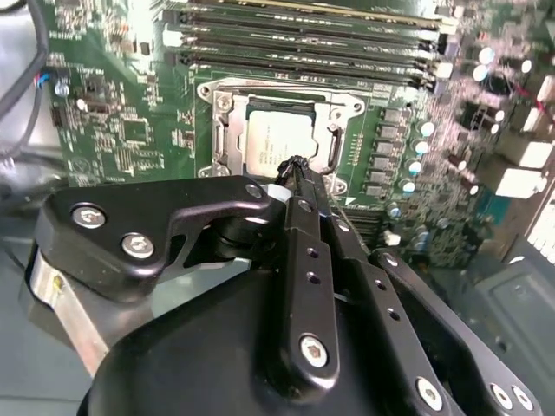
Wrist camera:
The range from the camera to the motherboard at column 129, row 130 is 22.3 cm.
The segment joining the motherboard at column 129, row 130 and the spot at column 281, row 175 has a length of 11.7 cm.
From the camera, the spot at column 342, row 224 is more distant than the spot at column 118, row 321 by 6.1 cm.
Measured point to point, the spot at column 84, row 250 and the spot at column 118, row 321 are 1.6 cm apart.
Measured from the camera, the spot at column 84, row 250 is 6.8 cm away.
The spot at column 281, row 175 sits 16.9 cm from the camera.
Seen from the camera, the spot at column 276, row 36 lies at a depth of 19.4 cm.
